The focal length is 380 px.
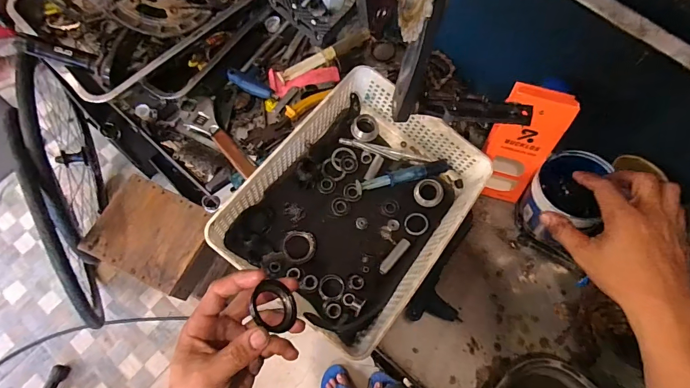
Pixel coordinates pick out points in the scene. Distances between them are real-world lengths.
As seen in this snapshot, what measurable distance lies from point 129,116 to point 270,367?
1.018 meters

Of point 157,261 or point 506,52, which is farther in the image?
point 157,261

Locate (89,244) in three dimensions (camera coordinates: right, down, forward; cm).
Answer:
(-70.5, 14.1, 106.4)

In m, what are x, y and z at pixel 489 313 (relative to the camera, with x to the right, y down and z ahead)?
(0.208, 0.172, 0.534)

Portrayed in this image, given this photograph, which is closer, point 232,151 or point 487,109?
point 487,109

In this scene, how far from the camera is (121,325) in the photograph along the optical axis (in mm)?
1380

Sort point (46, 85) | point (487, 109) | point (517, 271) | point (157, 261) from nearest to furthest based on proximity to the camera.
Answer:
1. point (487, 109)
2. point (517, 271)
3. point (157, 261)
4. point (46, 85)

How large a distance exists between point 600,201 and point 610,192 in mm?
12

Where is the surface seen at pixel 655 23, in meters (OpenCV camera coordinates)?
(0.307, -0.168, 0.377)

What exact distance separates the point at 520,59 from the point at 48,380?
1.687 metres

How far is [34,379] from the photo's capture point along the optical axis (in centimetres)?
128.2

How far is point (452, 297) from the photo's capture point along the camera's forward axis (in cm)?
54.1

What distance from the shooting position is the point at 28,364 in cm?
129.8

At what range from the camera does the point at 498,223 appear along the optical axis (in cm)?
58.9

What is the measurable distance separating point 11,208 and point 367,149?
1.733m

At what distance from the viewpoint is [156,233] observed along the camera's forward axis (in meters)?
1.073

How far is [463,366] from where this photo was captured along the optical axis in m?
0.509

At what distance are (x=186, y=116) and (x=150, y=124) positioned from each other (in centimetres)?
6.3

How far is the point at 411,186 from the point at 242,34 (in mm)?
399

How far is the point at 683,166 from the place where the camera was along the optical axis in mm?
464

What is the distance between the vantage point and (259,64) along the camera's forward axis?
0.684 m

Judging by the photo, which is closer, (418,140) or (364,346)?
(364,346)

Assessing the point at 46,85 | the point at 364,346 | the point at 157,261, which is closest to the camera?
the point at 364,346
